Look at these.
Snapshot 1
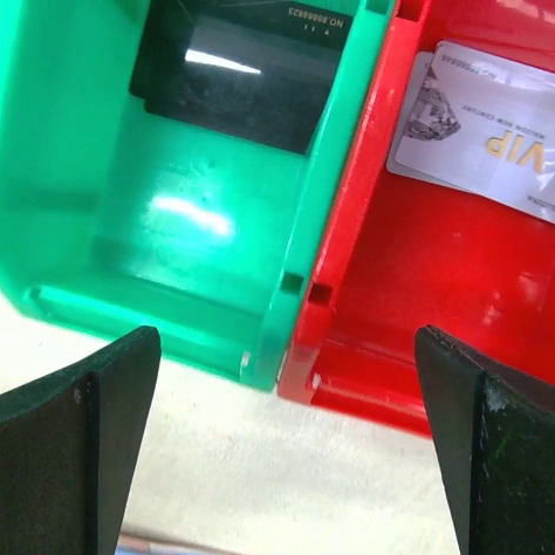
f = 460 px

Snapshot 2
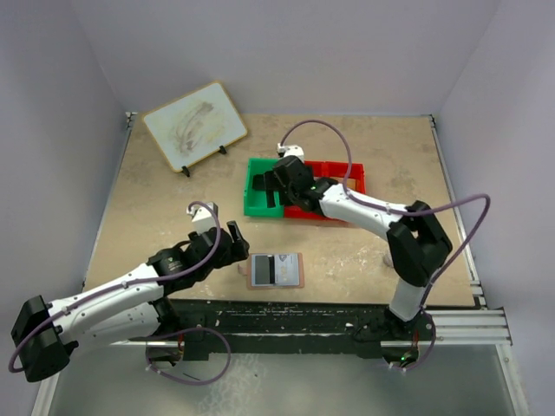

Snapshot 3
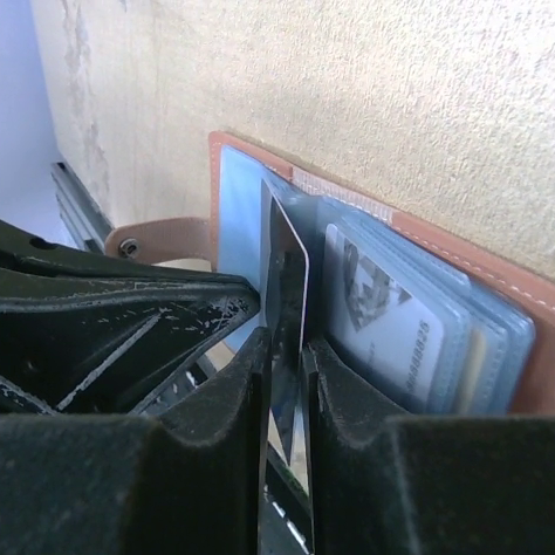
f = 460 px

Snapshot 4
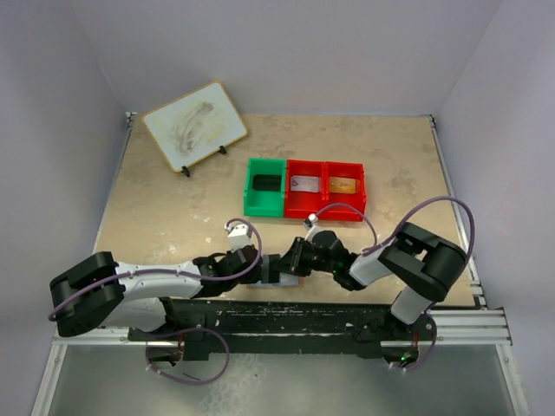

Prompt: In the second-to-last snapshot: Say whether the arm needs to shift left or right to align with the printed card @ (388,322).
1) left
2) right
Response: 2

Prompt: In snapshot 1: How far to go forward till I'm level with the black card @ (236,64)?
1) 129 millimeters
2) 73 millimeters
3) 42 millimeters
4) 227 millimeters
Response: 1

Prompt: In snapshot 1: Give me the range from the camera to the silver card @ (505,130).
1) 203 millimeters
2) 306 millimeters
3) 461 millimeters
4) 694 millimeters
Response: 1

